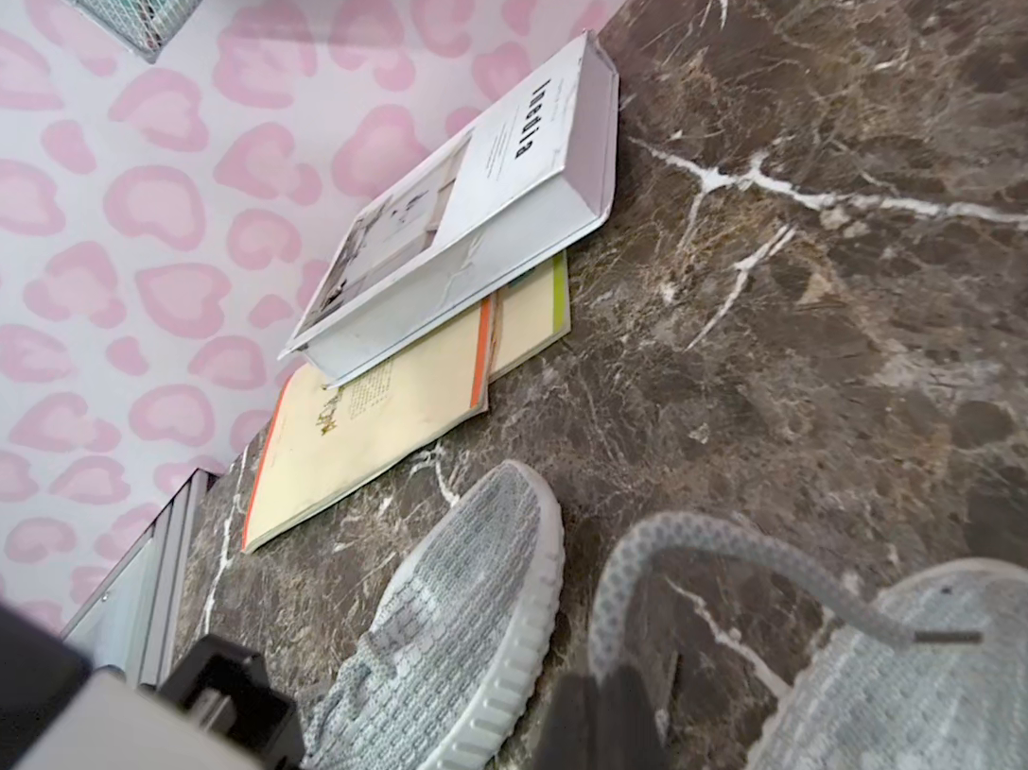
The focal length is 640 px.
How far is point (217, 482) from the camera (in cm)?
60.6
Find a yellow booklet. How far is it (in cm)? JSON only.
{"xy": [342, 431], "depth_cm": 45.8}
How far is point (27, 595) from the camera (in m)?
0.648
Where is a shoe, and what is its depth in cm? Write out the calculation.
Pixel: (412, 722)
Opposite edges: (358, 647), (506, 738)
Apparent span = sqrt((506 - 358)^2 + (738 - 647)^2) = 174 px
True span: about 6.8 cm
Distance from the camera = focal length * true span / apparent span = 640 * 6.8 / 174 = 25.0 cm
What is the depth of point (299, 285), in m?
0.600
